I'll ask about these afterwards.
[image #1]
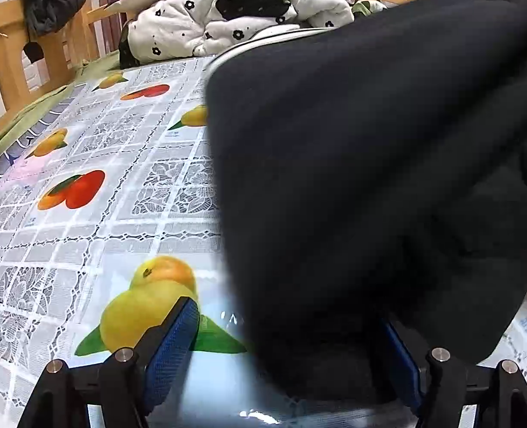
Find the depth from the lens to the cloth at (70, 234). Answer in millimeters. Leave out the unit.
159
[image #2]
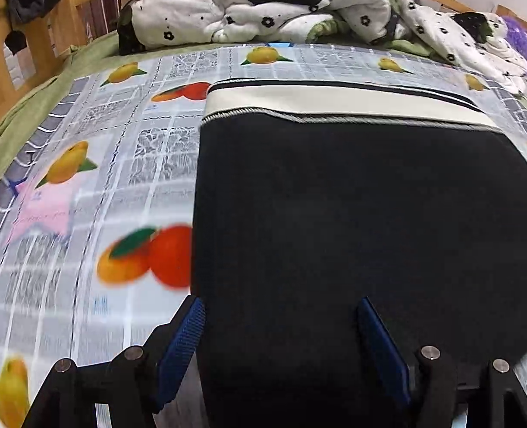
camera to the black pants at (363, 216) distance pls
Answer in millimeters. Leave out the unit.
143
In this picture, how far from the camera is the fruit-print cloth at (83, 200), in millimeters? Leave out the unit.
205
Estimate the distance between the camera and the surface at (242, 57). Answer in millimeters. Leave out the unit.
391
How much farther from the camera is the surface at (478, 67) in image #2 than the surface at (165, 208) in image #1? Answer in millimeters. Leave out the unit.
321
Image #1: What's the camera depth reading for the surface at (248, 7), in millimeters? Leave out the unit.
470
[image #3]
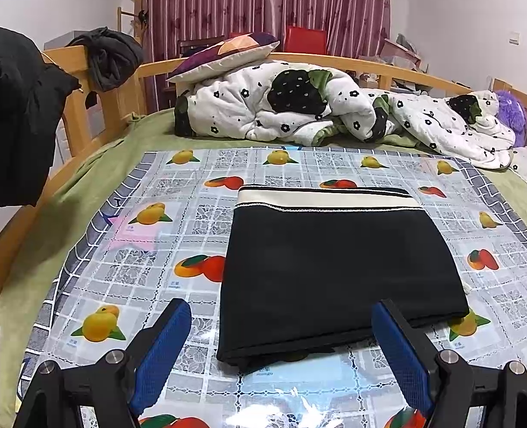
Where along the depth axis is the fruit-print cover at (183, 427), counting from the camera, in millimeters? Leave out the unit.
182
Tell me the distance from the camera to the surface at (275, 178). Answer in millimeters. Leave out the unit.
583
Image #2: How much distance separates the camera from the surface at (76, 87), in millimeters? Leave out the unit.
362
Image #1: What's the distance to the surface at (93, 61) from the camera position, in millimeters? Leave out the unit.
748
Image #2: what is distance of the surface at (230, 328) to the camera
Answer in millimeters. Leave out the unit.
111
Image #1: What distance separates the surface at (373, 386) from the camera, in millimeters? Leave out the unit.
87
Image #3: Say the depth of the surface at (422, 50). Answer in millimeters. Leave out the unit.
1767
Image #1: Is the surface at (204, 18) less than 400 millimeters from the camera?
no
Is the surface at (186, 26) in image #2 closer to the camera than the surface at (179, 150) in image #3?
yes
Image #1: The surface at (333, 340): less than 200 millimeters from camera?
yes
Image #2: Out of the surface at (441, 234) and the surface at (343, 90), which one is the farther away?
surface at (343, 90)
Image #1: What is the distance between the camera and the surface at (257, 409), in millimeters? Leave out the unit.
84
